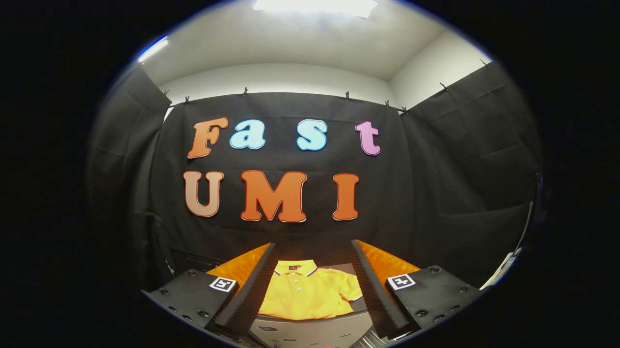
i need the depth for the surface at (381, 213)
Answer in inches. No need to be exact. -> Depth: 35 inches.
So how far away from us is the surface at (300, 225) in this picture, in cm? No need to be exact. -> 85 centimetres from the camera.
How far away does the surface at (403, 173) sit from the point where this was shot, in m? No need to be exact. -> Looks like 0.92 metres.
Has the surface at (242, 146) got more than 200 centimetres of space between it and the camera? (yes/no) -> No.
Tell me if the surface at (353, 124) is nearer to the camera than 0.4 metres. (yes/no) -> No.
